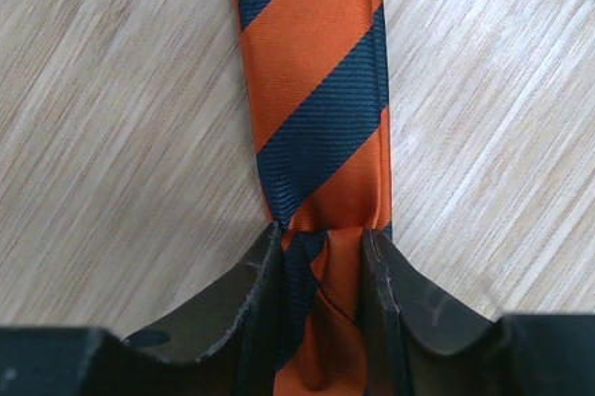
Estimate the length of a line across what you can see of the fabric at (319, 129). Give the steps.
Real span ≈ 3.7 cm
Endpoints: (254, 137), (388, 122)
Span in the image = √((388 − 254)² + (137 − 122)²) = 135 px
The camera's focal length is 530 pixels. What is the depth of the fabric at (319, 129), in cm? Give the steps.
Distance = focal length × real span ÷ span in the image = 530 × 3.7 ÷ 135 = 14.5 cm
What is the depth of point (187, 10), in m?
0.14
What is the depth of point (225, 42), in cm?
14.3
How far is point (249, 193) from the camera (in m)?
0.15
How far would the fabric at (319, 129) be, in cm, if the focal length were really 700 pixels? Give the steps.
Distance = focal length × real span ÷ span in the image = 700 × 3.7 ÷ 135 = 19.2 cm
